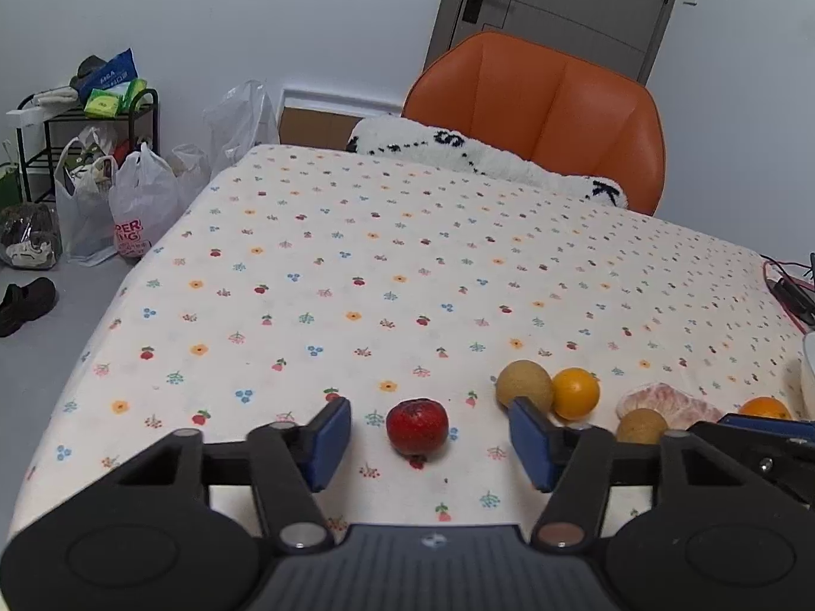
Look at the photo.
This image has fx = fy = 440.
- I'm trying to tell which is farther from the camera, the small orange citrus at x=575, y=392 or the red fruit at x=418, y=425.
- The small orange citrus is the more distant one.
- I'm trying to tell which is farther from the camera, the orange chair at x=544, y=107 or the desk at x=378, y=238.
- The orange chair is the more distant one.
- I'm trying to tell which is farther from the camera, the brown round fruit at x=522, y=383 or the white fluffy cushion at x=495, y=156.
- The white fluffy cushion is the more distant one.
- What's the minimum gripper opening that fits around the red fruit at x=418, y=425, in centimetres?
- That'd be about 2.3 cm.
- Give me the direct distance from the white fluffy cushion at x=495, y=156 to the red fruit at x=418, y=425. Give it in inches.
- Roughly 24.2 in.
